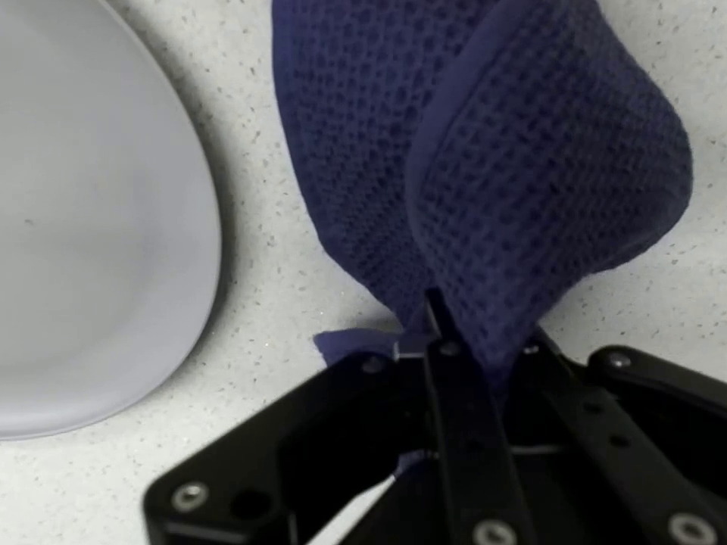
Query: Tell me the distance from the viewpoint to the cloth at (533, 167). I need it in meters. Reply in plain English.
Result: From the lens, the cloth at (533, 167) is about 0.116 m away.
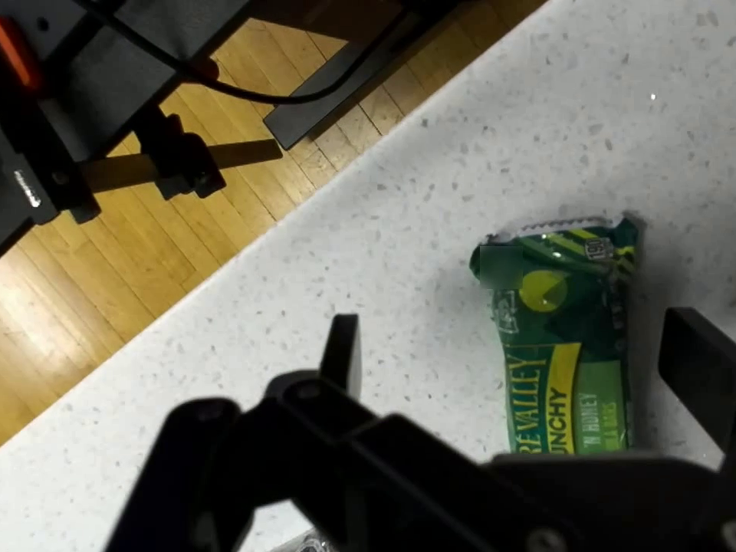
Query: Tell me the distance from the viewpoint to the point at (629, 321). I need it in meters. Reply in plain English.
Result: From the lens, the point at (629, 321) is about 0.185 m away.
